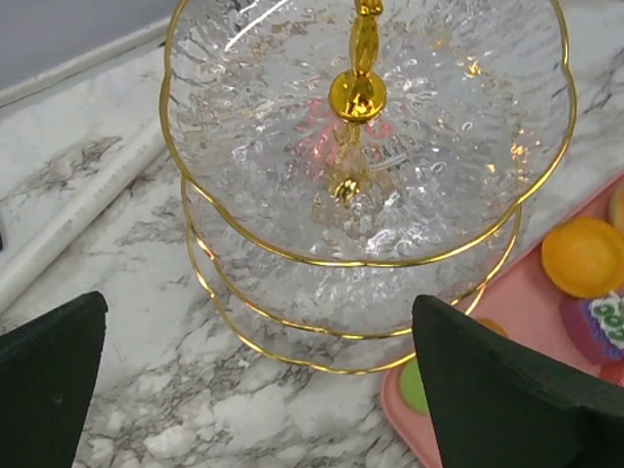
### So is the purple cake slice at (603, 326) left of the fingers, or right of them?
That's right.

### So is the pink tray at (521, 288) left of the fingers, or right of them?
That's right.

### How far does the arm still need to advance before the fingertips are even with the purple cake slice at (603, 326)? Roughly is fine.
11 cm in the pointing direction.

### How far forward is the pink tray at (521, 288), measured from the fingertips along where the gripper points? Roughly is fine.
The pink tray at (521, 288) is 15 cm ahead.

